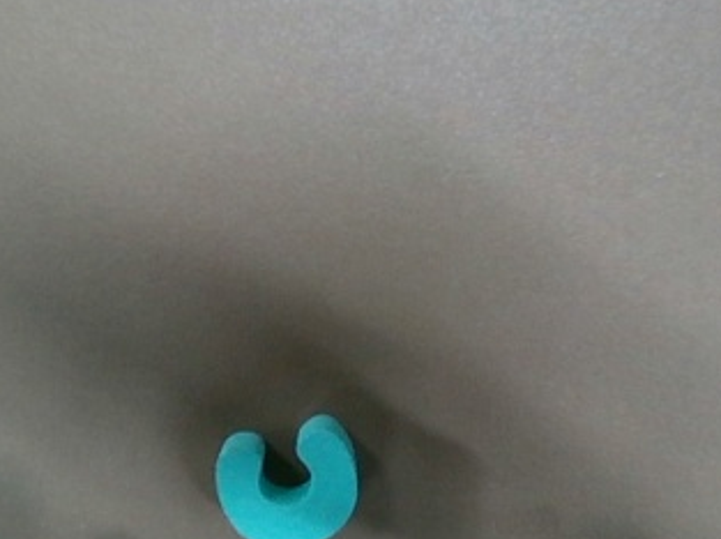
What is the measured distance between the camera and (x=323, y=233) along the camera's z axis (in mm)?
155

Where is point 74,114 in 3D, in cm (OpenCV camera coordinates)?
(-4.8, -2.6, 15.1)

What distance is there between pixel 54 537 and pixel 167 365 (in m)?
0.040

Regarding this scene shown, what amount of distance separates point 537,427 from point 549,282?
0.027 meters

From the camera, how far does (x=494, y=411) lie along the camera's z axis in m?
0.163

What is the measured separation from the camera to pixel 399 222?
15.5 centimetres

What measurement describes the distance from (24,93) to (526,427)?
10.5 centimetres

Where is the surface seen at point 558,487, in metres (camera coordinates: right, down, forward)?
(0.037, 0.040, 0.166)

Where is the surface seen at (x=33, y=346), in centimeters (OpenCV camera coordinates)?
(-5.8, 1.4, 15.9)

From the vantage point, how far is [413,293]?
15.8cm

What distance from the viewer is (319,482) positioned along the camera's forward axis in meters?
0.158

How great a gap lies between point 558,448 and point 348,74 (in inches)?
3.05

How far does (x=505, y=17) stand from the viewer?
5.80 inches

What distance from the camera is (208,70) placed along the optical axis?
149 millimetres

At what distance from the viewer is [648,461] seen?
16.5 cm

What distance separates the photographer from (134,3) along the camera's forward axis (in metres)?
0.147

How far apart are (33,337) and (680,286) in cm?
11.5
